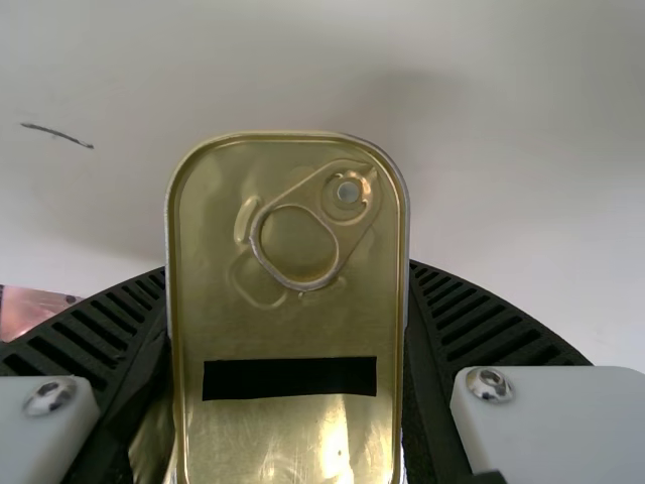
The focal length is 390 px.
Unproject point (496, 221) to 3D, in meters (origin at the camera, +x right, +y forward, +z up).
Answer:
(0.067, 0.152, 0.006)

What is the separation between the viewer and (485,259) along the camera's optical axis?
15.3 cm

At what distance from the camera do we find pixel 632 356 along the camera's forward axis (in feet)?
0.559

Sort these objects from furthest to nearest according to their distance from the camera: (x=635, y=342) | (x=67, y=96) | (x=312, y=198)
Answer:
(x=635, y=342) > (x=67, y=96) > (x=312, y=198)

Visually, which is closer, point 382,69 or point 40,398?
point 40,398

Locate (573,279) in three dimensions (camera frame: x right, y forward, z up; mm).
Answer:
(104, 161, -18)

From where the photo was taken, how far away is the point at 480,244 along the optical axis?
0.152 meters

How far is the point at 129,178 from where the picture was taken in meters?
0.131

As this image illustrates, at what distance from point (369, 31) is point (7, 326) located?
16.0 centimetres

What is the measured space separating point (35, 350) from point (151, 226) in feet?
0.210

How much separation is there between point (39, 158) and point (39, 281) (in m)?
0.041

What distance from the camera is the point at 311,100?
0.137 metres

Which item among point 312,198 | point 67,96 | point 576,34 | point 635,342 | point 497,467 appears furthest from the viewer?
point 635,342

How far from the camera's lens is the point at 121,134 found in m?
0.129

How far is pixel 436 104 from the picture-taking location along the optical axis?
0.143 meters

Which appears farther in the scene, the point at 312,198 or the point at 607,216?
the point at 607,216

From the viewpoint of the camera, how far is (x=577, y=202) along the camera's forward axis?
155mm

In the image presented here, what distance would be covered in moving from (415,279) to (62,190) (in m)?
0.117

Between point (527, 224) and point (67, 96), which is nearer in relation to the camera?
point (67, 96)

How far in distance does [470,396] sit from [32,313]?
141 mm

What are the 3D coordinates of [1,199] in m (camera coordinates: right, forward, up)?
(-0.104, 0.126, 0.012)

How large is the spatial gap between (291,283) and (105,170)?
8.3cm

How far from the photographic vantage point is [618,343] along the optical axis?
16.8 cm
